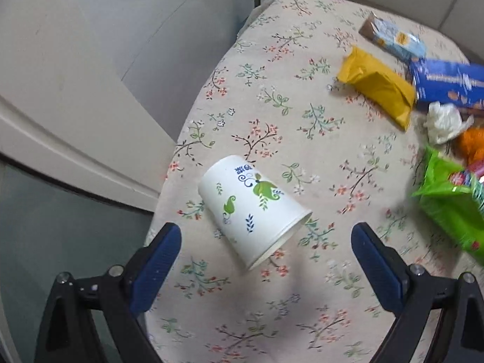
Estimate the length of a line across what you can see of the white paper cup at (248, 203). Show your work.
Real size: about 5.6 cm
Opposite edges: (221, 231), (271, 181)
Size in the image = sqrt((271 - 221)^2 + (231 - 181)^2) = 71 px
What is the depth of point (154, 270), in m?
0.077
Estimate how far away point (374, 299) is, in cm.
17.3
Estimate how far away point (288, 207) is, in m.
0.150
